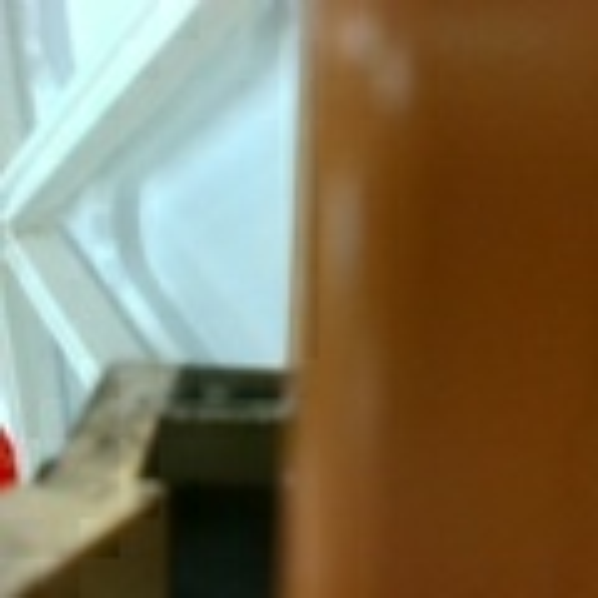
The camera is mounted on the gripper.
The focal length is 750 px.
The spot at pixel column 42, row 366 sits 0.17 metres from the camera.
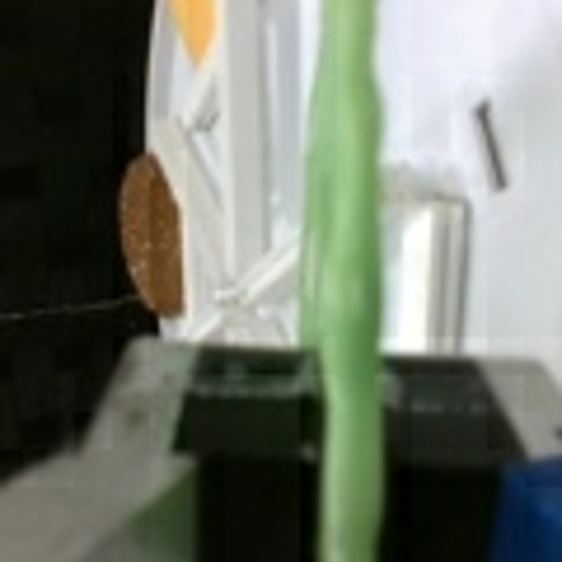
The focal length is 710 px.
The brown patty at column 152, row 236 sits 0.33 metres from the camera.
